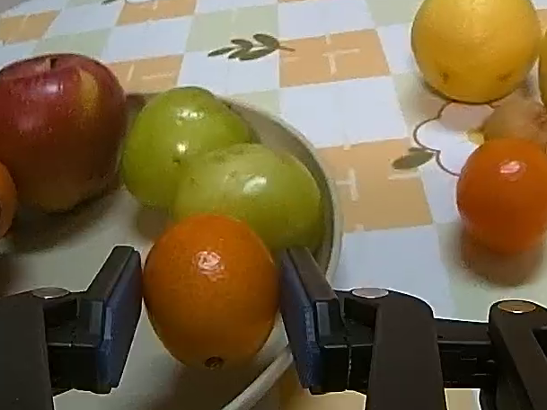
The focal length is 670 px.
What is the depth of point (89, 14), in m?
0.47
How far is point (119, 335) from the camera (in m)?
0.11
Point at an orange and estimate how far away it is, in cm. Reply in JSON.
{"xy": [208, 274], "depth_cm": 13.1}
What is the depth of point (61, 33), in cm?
45.2
